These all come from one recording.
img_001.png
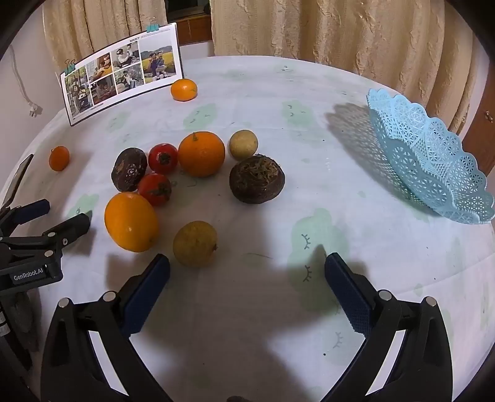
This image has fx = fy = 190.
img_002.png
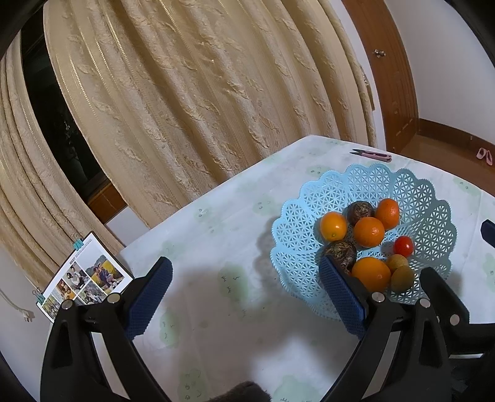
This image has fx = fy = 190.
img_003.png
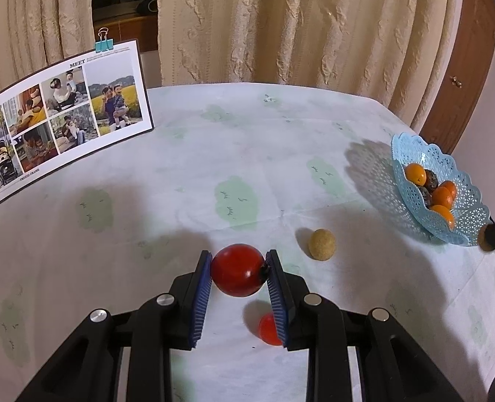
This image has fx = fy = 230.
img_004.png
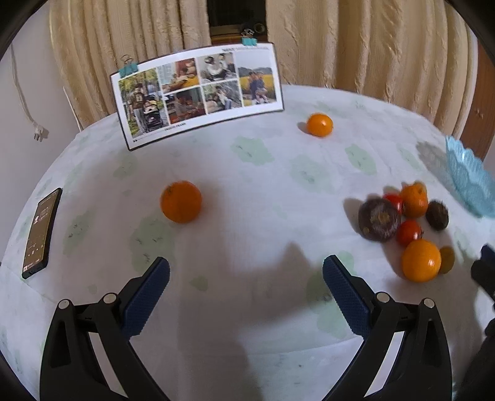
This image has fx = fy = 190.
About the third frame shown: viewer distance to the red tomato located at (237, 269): 4 inches.
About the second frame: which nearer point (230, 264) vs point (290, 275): Point (290, 275).
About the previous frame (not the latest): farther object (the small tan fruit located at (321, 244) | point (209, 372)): The small tan fruit located at (321, 244).
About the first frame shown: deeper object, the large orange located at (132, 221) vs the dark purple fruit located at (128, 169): The dark purple fruit.
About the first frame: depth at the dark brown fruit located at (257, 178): 5 inches.
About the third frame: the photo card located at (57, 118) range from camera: 8 inches.
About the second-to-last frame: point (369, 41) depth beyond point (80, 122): 14 inches.
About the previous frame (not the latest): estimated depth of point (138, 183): 9 inches.
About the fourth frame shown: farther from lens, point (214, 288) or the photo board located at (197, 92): The photo board located at (197, 92).
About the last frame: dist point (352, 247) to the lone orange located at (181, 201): 6 inches.
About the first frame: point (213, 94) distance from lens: 10 inches.
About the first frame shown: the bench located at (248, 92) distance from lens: 10 inches.
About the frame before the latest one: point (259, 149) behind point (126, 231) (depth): 4 inches.
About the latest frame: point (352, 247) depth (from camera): 6 inches.
